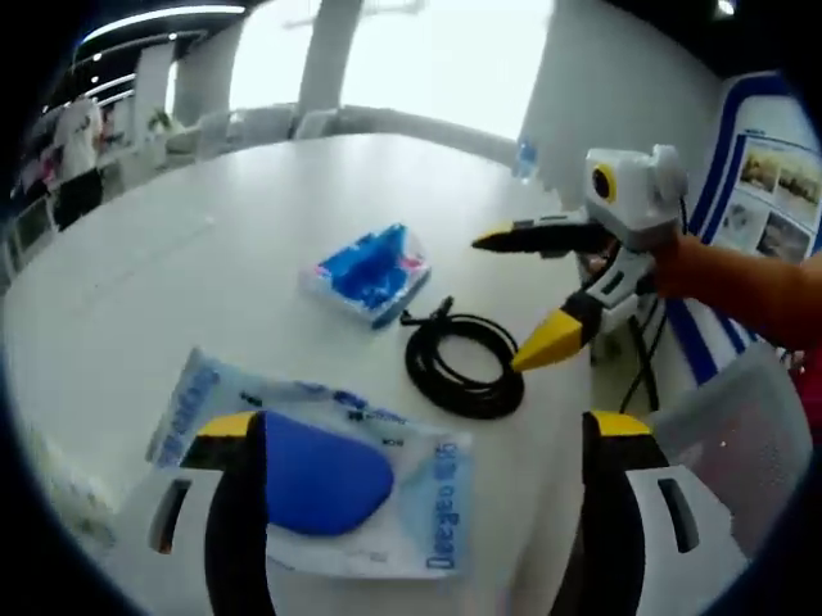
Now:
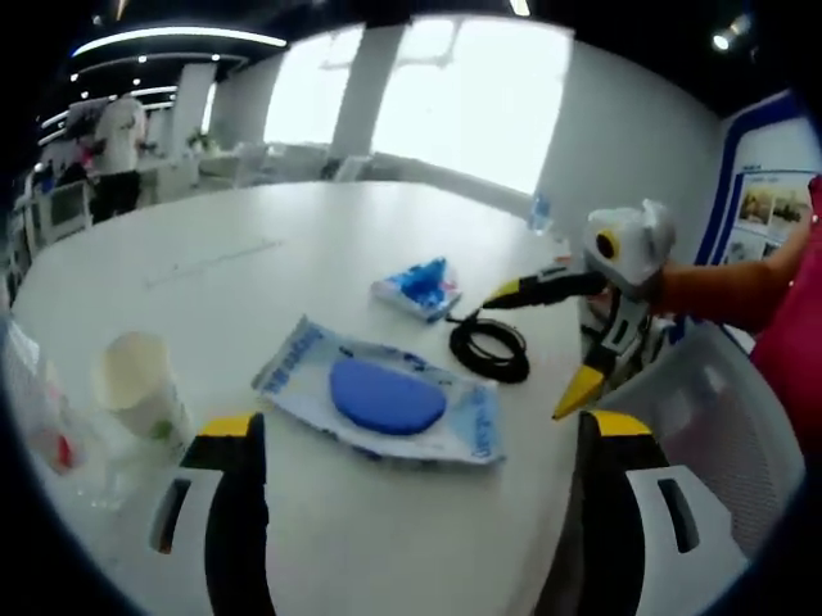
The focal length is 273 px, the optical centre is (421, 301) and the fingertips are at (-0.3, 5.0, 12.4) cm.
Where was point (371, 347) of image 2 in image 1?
[286, 387]
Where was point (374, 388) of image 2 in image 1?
[288, 460]
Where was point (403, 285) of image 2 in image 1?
[338, 276]
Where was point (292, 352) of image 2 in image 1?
[181, 409]
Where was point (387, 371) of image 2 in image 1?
[307, 427]
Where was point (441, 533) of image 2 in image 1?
out of view
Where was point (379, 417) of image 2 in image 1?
[294, 511]
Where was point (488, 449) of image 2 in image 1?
[451, 559]
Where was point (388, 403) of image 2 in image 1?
[307, 486]
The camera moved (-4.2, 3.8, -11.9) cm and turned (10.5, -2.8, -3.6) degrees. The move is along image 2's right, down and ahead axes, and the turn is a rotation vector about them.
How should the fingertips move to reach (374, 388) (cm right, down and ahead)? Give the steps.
In image 1: (288, 460)
Lens distortion: too large to triangulate
Depth by eye ≈ 23.5 cm
Right of the camera ≈ -4.3 cm
Down from the camera ≈ 7.8 cm
Offset = (right, down, depth) - fingertips = (-4.3, 7.8, 23.5) - (-0.3, 5.0, 12.4) = (-4.0, 2.8, 11.1) cm
If I closed now, would that point be between the fingertips? no
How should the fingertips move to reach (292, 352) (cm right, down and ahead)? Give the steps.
In image 1: (181, 409)
Lens distortion: too large to triangulate
Depth by eye ≈ 23.4 cm
Right of the camera ≈ -12.2 cm
Down from the camera ≈ 4.8 cm
Offset = (right, down, depth) - fingertips = (-12.2, 4.8, 23.4) - (-0.3, 5.0, 12.4) = (-11.9, -0.2, 11.0) cm
If I closed now, would that point be between the fingertips? no
